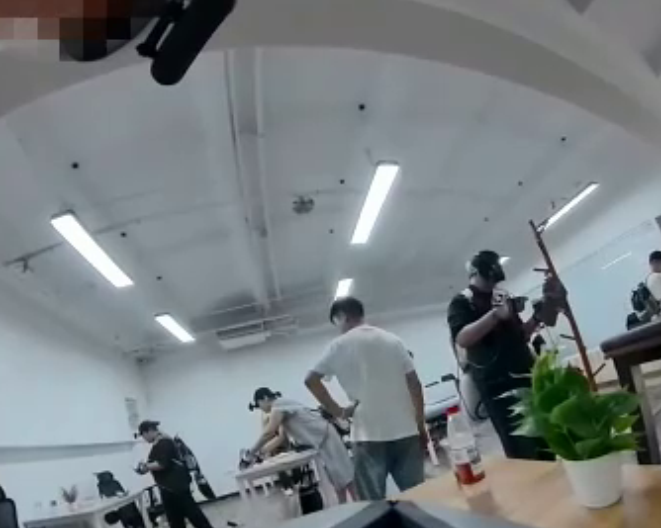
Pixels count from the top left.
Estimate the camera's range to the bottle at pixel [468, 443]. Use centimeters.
54.1

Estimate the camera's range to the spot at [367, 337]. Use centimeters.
167.5

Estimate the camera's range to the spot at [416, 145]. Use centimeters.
376.3

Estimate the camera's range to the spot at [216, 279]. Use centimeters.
522.9

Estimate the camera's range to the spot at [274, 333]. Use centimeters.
649.8

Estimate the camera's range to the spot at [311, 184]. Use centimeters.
407.0

